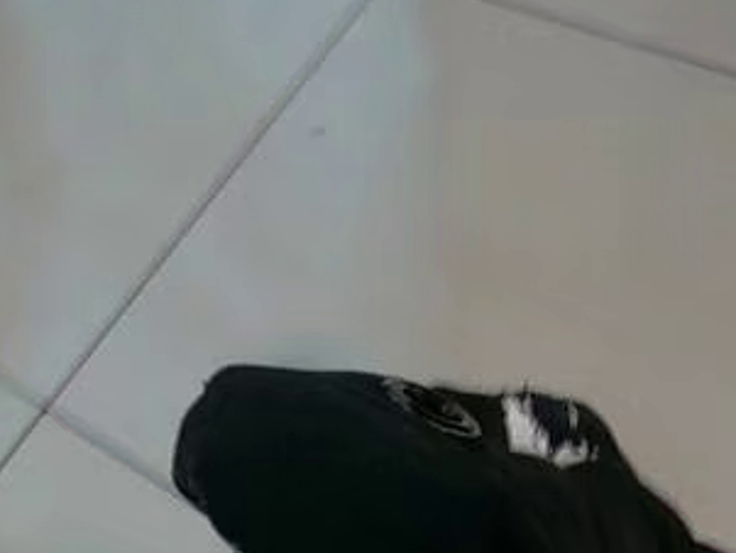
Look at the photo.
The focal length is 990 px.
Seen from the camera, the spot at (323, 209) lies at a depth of 0.887m.
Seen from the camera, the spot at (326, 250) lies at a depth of 0.866m.
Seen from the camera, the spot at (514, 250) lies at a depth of 0.837m.
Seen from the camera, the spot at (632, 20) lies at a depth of 0.927m.
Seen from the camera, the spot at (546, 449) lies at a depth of 0.116m.
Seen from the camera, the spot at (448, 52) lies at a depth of 0.944m.
